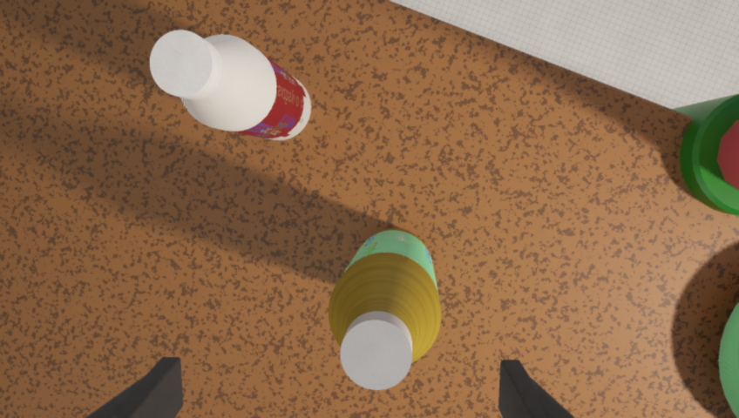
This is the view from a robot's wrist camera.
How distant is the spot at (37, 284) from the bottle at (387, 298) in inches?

~13.8 inches

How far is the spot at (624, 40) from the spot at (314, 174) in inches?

~39.3 inches

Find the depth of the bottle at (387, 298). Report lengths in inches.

~9.3 inches

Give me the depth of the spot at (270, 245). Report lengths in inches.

~16.0 inches

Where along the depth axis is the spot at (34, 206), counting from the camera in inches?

~16.7 inches

